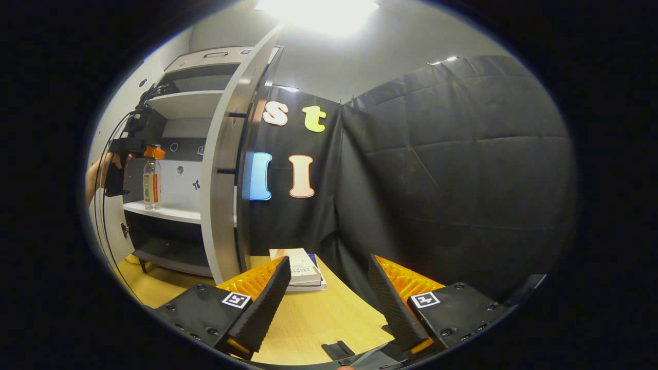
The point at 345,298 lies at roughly 52.1 centimetres from the camera.
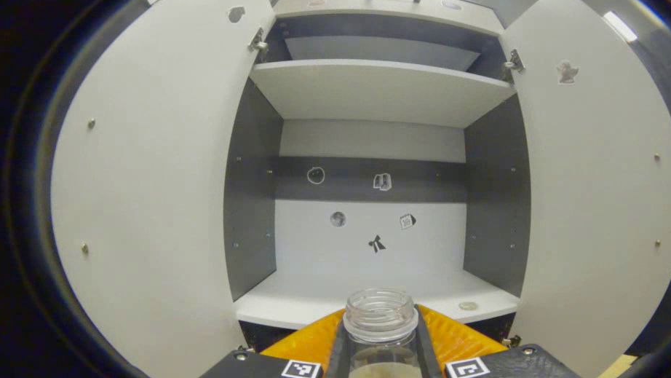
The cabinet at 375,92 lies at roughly 43.4 centimetres from the camera.
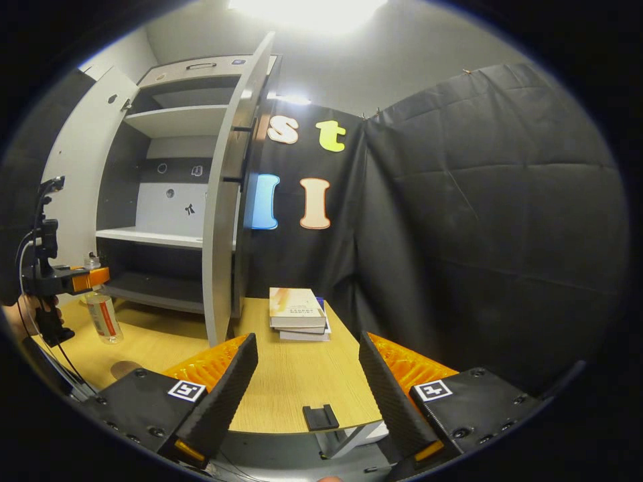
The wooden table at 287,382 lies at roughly 43.1 centimetres from the camera.
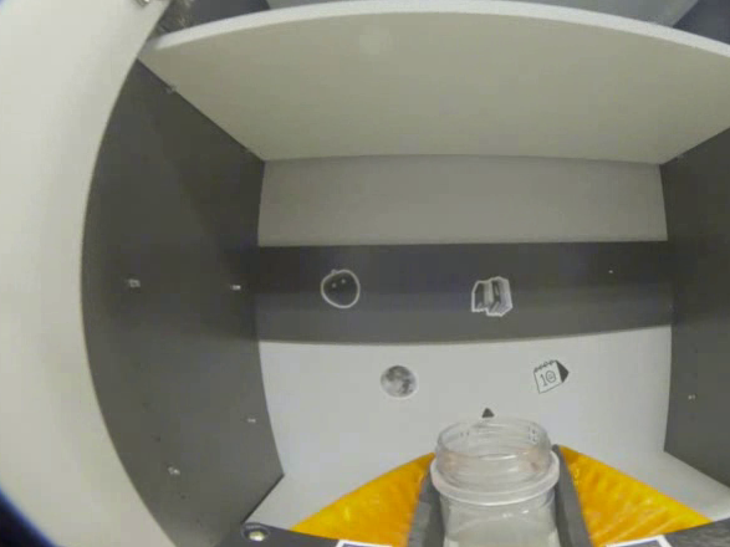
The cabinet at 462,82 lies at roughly 27.4 centimetres from the camera.
